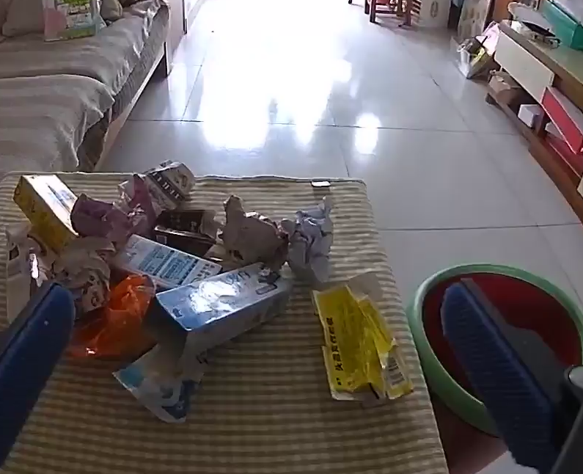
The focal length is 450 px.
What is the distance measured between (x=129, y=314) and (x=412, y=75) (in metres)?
2.125

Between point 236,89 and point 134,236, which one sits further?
point 236,89

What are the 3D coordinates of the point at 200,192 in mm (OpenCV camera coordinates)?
(-124, -59, 605)

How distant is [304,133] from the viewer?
1.641 metres

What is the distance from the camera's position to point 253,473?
336 millimetres

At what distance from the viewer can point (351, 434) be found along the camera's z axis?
1.208 ft

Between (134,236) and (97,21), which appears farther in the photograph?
(97,21)

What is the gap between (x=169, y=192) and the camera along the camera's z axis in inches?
22.21

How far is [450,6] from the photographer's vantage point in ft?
9.241

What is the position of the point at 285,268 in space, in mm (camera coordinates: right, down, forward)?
(-6, 37, 519)

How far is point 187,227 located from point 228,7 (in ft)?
9.686

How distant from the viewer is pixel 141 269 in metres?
0.441

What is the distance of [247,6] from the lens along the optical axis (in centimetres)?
302.1

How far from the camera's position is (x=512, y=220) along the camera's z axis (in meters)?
1.320

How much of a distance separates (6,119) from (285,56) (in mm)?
1698

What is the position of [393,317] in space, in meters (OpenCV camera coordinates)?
(0.107, 0.087, 0.464)

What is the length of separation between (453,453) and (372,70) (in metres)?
2.030

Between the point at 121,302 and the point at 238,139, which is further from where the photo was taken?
the point at 238,139

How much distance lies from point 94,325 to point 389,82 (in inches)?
78.43

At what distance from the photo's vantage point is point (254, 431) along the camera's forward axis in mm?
366

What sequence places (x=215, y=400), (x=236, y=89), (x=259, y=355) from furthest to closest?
(x=236, y=89) > (x=259, y=355) > (x=215, y=400)

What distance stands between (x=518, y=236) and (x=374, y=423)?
3.588 ft

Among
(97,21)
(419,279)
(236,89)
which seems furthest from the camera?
(236,89)
